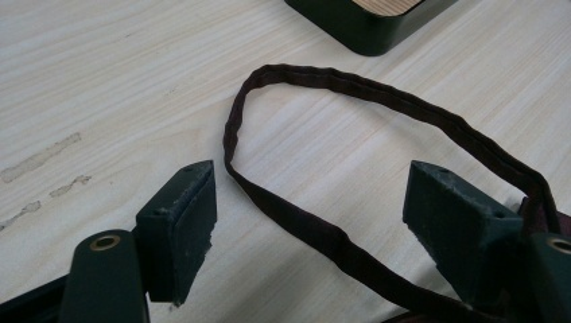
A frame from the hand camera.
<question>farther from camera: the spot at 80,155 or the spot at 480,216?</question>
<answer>The spot at 80,155.</answer>
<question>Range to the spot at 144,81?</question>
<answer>173 millimetres.</answer>
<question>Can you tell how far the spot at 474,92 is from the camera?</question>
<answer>189 millimetres.</answer>
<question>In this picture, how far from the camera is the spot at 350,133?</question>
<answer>166 millimetres.</answer>
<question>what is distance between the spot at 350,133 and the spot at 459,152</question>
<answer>63 millimetres.</answer>
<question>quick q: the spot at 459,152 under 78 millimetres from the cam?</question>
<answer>No.</answer>
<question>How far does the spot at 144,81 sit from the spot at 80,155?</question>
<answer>55 millimetres.</answer>
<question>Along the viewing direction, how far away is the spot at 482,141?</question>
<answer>153 millimetres.</answer>
